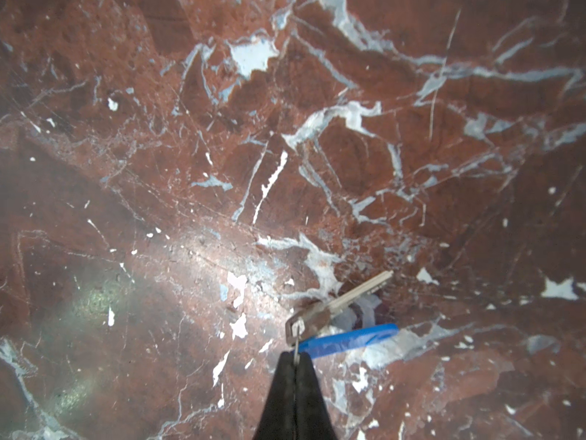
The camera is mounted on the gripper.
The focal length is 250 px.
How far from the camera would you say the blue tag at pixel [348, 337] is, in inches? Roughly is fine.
roughly 4 in
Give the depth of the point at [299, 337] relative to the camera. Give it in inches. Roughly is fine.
roughly 4 in
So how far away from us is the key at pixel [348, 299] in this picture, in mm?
roughly 117 mm
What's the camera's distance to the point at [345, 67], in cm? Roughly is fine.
roughly 10 cm
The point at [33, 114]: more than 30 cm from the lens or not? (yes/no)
no
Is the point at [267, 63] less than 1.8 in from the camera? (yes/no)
no
